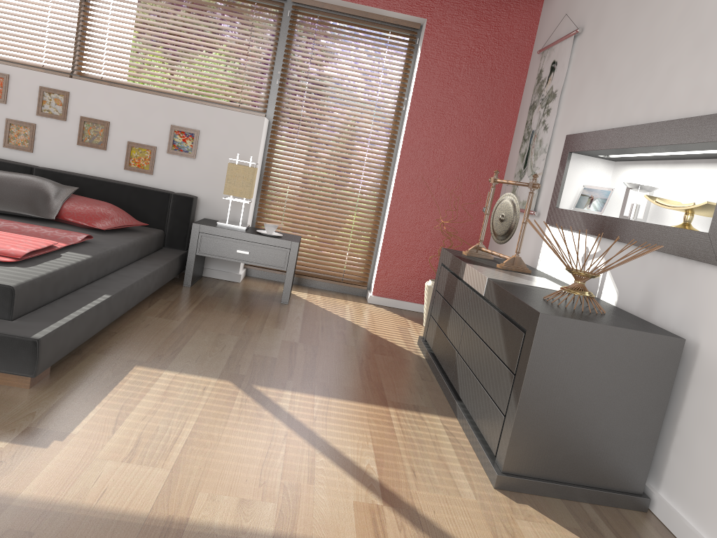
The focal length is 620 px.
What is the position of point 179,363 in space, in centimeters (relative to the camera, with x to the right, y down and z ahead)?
(-76, 40, 265)

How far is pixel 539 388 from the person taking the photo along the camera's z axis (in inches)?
80.1

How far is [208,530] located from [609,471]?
1340 millimetres

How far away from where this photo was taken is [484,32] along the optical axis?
14.6 ft

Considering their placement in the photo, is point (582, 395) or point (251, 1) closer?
point (582, 395)

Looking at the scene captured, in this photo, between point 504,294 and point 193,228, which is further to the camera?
point 193,228

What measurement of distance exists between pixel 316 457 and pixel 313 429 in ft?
0.70

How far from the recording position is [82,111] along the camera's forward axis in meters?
4.30

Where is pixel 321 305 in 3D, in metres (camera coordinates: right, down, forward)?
(-0.25, 0.25, 4.30)

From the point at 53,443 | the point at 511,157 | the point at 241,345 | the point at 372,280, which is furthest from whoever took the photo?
the point at 372,280

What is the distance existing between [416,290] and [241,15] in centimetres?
240

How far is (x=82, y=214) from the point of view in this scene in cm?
369

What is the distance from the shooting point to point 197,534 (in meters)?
1.51

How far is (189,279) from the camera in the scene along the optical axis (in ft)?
13.4

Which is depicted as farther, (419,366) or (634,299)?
(419,366)

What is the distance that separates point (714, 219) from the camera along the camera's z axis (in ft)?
6.78

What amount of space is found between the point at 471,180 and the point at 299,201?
132 cm

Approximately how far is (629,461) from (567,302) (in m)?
0.59

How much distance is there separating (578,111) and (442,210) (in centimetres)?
140

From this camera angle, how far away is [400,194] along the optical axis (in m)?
4.61

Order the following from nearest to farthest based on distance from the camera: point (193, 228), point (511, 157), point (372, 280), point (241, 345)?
point (241, 345), point (193, 228), point (511, 157), point (372, 280)

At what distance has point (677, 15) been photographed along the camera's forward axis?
8.46ft

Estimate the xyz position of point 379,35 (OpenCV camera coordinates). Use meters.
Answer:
(0.15, -1.73, 4.59)
